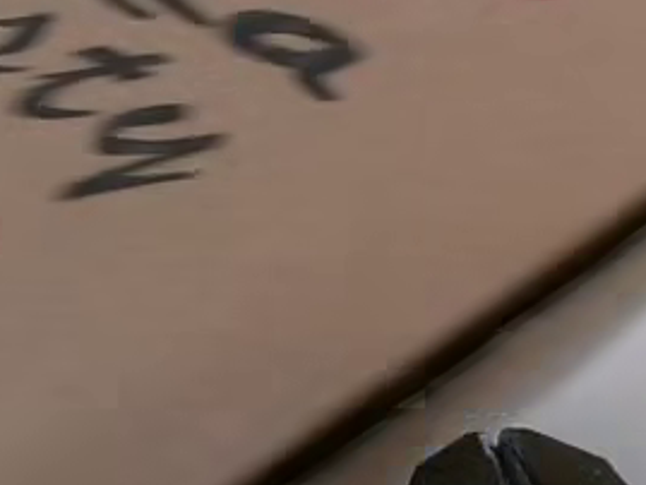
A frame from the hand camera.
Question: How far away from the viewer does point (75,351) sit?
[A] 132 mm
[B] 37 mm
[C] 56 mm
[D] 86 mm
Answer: [D] 86 mm

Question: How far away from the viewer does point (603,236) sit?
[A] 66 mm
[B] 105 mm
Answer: [B] 105 mm

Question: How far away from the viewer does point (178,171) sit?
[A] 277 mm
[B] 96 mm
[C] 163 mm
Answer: [B] 96 mm

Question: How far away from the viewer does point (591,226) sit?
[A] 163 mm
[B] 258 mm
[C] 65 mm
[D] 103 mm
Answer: [D] 103 mm

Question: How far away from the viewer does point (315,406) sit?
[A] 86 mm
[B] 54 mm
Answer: [A] 86 mm

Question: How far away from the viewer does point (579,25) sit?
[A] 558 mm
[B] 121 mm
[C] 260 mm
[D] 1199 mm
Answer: [B] 121 mm

